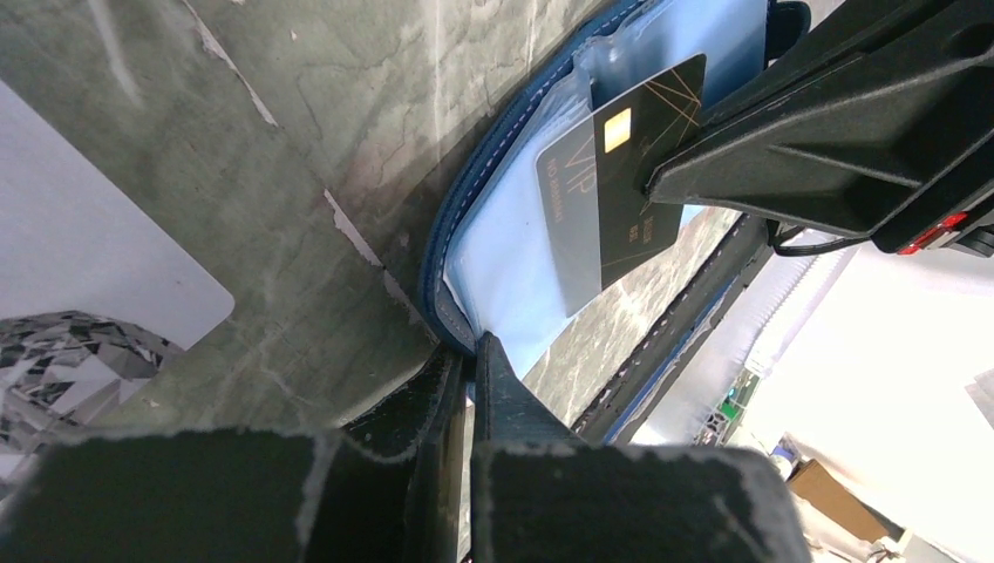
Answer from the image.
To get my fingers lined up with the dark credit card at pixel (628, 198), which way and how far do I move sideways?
0.047 m right
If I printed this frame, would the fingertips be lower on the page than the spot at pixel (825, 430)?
No
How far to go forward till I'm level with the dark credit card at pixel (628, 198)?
0.040 m
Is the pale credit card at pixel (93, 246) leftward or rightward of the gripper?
Left
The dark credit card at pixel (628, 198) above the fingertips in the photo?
Yes
